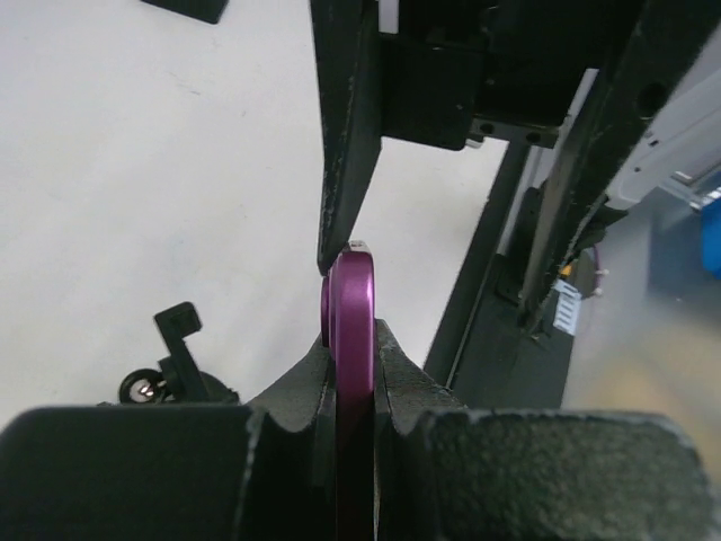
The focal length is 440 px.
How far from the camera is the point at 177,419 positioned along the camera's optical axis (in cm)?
3.4

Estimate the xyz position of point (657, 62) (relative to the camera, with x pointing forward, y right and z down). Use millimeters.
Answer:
(121, 81, -59)

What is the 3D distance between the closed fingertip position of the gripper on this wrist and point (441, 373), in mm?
368

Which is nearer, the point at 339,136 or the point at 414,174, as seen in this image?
the point at 339,136

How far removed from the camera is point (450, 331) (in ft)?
1.706

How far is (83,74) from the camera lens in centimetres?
54.5

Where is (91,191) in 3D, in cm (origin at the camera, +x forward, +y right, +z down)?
(48.1, -29.9, -9.5)

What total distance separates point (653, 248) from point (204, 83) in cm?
69.5

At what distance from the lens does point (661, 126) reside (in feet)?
1.332

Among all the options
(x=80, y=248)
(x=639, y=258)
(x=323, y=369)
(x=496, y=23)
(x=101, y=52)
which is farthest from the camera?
(x=639, y=258)

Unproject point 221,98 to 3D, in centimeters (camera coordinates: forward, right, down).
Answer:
(58.3, -18.9, -23.8)

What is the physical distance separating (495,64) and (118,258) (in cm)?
42.6

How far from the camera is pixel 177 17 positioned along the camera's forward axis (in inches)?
24.68

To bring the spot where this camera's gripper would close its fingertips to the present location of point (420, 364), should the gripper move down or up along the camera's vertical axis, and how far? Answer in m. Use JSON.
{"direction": "down", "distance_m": 0.080}

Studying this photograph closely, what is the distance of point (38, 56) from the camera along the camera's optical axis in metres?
0.538

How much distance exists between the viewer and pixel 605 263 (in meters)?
0.630

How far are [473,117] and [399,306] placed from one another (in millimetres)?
345

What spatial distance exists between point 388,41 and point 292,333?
353mm

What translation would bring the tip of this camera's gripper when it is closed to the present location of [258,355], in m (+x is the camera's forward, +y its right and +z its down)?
(0.302, -0.106, 0.062)

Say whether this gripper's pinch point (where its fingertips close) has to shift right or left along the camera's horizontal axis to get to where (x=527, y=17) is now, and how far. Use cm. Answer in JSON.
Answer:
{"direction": "right", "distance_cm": 5.5}

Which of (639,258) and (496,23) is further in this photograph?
(639,258)

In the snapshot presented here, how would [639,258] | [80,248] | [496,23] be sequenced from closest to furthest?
1. [496,23]
2. [80,248]
3. [639,258]

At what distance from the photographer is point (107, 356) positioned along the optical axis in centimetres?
41.5

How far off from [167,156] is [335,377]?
1.691ft

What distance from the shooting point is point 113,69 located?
55.9cm

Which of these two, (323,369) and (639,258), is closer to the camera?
(323,369)

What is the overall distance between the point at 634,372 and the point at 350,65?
1.903 feet
